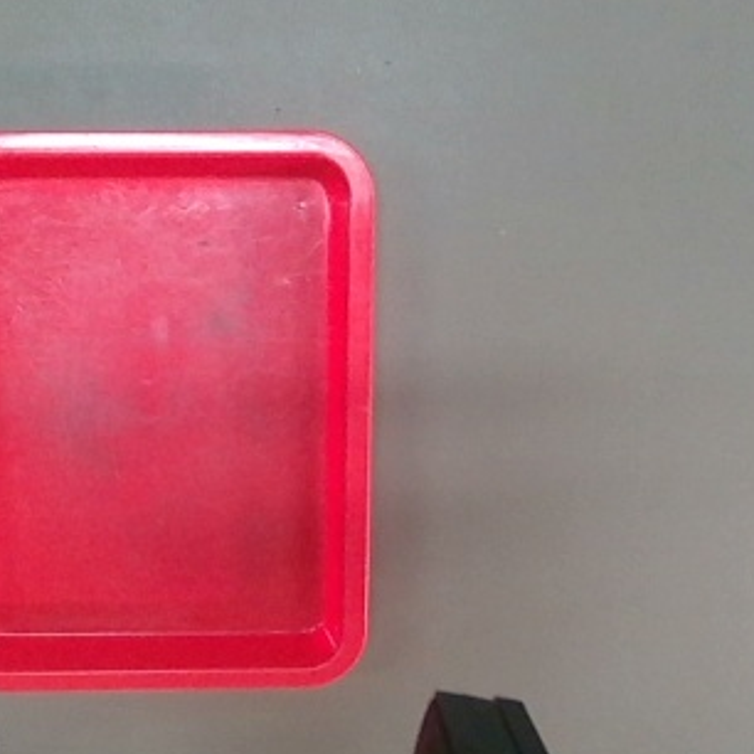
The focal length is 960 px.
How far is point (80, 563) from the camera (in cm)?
60.0
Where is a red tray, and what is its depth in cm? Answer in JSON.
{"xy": [144, 304], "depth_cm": 56.8}
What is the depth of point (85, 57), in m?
0.540
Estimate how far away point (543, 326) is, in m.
0.576
